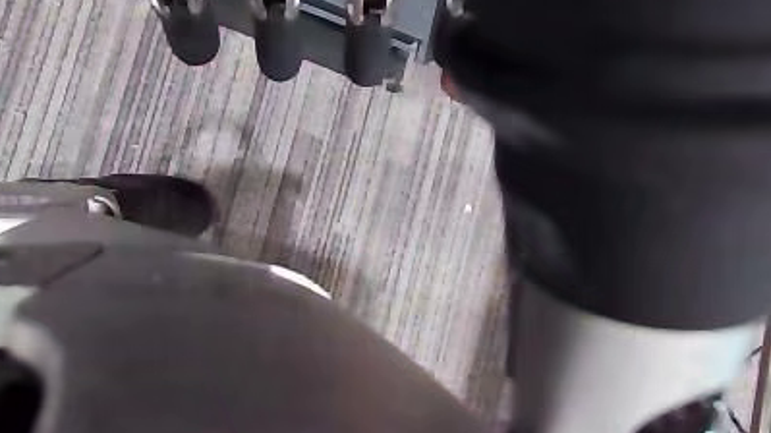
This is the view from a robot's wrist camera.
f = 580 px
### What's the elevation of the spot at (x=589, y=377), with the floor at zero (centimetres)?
51.9

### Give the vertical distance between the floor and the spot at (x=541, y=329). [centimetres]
51.6

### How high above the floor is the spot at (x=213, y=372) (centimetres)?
49.3

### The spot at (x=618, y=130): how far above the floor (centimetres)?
53.8

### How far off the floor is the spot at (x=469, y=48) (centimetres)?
52.4

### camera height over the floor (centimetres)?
58.7

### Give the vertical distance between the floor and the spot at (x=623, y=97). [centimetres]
53.9

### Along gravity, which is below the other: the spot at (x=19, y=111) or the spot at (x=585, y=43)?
spot at (x=19, y=111)

